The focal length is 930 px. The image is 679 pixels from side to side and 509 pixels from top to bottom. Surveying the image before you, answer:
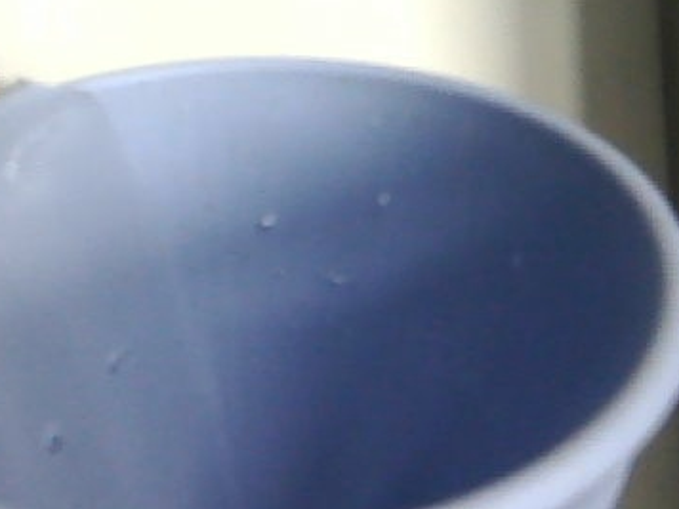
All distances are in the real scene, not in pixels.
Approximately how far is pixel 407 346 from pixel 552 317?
0.086 feet

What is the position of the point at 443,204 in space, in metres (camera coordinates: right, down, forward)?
(0.013, -0.006, 0.120)

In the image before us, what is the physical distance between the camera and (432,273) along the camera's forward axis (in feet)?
0.405

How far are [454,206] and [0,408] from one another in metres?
0.061

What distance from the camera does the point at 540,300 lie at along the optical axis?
0.361 ft

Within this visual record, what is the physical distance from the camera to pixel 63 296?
11.8 centimetres

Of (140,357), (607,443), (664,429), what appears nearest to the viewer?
(607,443)

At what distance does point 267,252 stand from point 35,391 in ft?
0.121

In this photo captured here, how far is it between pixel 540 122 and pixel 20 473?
7.5cm

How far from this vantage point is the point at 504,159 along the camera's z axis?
11.4cm

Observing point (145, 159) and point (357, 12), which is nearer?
point (145, 159)

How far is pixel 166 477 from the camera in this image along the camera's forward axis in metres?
0.136

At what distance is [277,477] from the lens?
0.143m

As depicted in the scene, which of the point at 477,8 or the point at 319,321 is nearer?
the point at 319,321

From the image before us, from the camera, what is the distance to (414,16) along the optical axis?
37.2cm

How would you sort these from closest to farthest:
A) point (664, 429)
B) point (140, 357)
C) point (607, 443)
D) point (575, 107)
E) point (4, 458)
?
point (607, 443) < point (4, 458) < point (140, 357) < point (664, 429) < point (575, 107)

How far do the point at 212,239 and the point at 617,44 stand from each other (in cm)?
26.8

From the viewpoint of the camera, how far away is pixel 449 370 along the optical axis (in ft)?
0.412

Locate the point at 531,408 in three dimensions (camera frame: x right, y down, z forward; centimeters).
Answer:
(2.2, 1.8, 11.2)

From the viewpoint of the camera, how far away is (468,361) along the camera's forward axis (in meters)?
0.122

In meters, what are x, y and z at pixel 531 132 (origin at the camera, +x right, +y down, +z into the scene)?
(0.022, -0.014, 0.111)
